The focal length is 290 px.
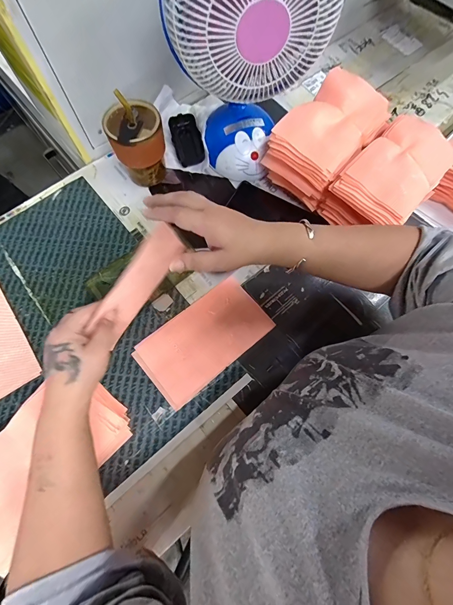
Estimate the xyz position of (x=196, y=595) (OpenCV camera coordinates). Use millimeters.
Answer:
(-21, 203, 200)

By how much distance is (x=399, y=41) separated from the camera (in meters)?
0.79

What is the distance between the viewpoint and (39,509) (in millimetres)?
251

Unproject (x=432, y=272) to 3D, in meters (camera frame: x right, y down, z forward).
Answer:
(0.209, -0.030, 0.292)

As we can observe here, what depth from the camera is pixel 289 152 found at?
45.4cm

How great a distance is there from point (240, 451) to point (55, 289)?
1.268ft

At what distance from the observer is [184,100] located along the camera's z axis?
1.915 feet

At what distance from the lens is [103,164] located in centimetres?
54.9

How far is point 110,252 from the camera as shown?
49.0cm

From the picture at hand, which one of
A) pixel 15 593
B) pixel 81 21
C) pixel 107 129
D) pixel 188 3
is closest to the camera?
pixel 15 593

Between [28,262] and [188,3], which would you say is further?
[28,262]

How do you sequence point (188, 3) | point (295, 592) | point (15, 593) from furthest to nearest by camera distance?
point (188, 3) → point (15, 593) → point (295, 592)

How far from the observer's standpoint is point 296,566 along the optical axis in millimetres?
186

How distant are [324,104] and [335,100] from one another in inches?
1.03

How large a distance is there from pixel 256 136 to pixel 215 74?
0.15m

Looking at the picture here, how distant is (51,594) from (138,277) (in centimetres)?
30.0

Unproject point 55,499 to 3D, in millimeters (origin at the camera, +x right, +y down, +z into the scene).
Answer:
(-151, 173, 254)

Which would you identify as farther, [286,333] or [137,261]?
[286,333]

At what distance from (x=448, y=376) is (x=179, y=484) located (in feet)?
1.13

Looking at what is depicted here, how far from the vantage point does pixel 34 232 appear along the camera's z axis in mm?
503

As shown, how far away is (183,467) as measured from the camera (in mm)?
393

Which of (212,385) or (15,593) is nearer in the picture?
(15,593)

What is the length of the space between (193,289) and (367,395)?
0.982ft
